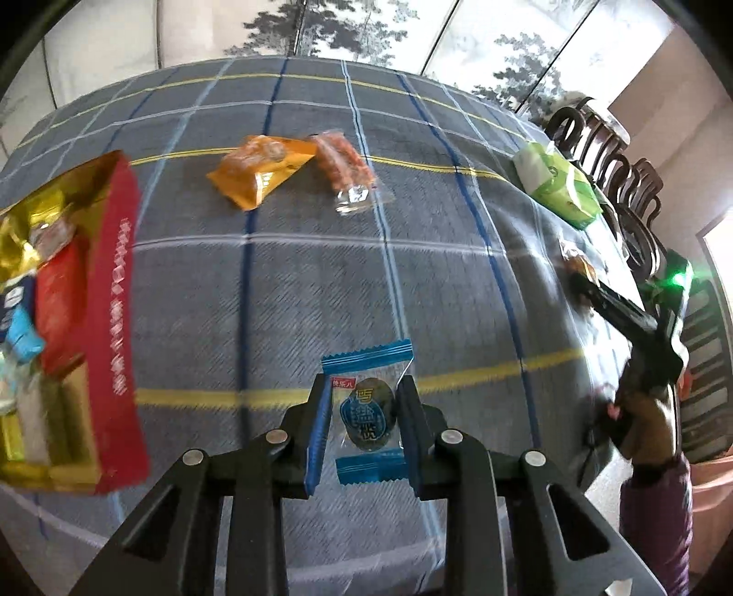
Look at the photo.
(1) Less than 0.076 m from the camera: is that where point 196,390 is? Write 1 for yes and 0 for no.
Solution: 0
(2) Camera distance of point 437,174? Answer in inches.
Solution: 10.6 in
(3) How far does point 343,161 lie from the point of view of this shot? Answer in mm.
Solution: 214 mm
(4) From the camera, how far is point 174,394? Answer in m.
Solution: 0.133 m
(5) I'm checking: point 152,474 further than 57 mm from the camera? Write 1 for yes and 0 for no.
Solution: 1
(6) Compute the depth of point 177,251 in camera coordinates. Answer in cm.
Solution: 16.5 cm
